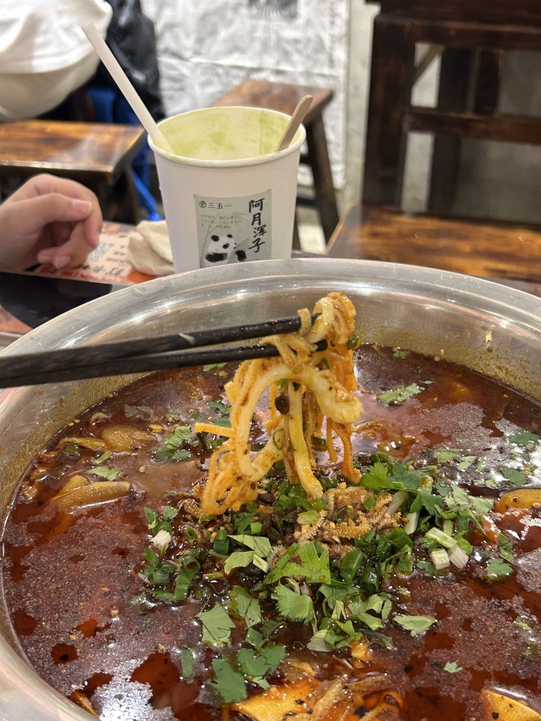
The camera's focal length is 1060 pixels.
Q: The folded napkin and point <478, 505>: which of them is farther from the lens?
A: the folded napkin
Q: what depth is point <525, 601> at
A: about 547mm
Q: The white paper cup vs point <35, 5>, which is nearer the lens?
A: the white paper cup
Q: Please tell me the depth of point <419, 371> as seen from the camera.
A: about 672mm
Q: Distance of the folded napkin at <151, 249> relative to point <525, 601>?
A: about 361mm
